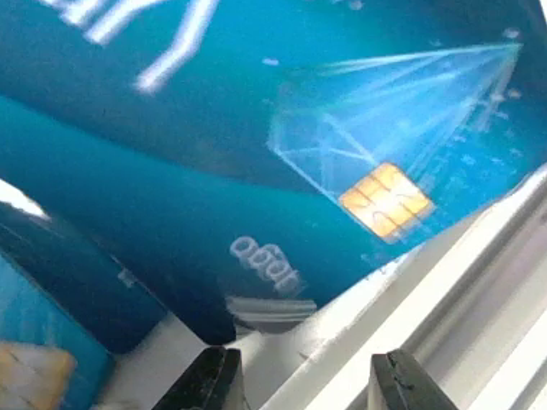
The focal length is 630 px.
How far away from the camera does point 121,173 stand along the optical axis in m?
0.07

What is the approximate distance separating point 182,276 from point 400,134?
3.3 centimetres

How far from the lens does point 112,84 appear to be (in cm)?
6.7

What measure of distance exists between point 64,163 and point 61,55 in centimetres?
1.2

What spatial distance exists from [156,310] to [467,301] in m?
0.08

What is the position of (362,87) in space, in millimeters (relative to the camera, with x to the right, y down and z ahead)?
(11, -14, 74)

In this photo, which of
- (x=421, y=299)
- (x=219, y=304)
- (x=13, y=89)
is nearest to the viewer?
(x=13, y=89)

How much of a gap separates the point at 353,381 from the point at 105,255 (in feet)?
0.22

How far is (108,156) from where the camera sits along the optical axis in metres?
0.07

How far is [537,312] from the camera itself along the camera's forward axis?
0.14m

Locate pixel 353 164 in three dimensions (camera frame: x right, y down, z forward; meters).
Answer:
(0.010, -0.005, 0.077)

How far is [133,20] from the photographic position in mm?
65

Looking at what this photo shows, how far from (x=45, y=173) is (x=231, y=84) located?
23 mm

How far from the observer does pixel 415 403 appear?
74 mm

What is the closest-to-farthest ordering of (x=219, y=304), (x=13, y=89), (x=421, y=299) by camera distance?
(x=13, y=89) → (x=219, y=304) → (x=421, y=299)

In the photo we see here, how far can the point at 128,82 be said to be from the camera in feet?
0.22

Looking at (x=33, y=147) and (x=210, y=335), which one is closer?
(x=33, y=147)

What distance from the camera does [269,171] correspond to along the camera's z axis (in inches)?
2.98

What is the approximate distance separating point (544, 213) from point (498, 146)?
8.3 cm

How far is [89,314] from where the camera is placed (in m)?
0.08

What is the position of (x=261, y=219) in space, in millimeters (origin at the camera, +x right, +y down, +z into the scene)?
(-1, 2, 79)

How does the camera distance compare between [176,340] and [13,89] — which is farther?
[176,340]
